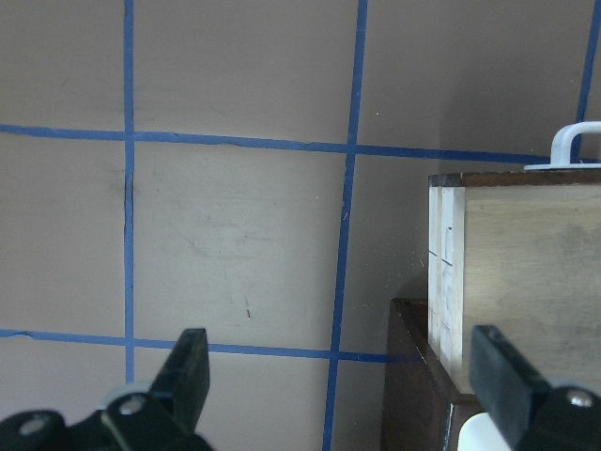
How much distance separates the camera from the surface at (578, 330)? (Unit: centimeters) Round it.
~37 centimeters
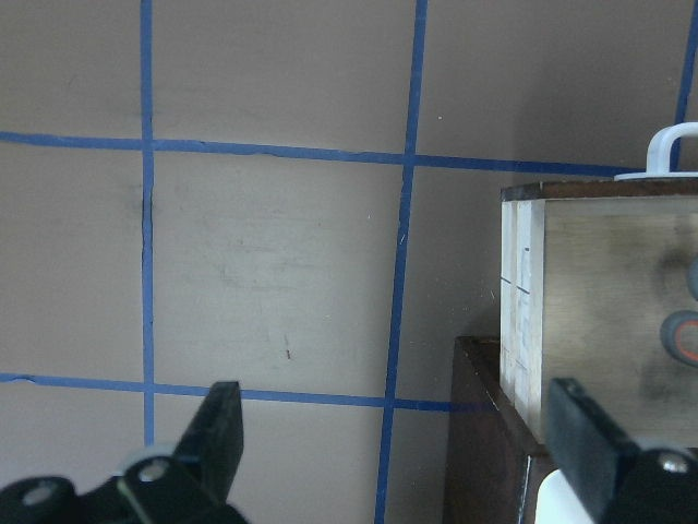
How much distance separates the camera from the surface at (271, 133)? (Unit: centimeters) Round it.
~46 centimeters
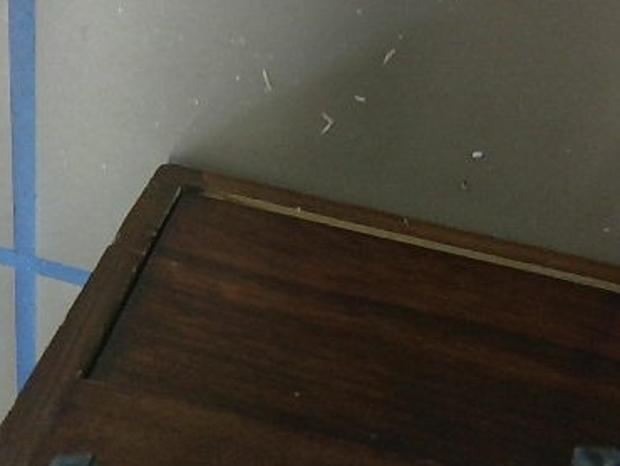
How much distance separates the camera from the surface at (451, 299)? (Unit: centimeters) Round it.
~26 centimeters
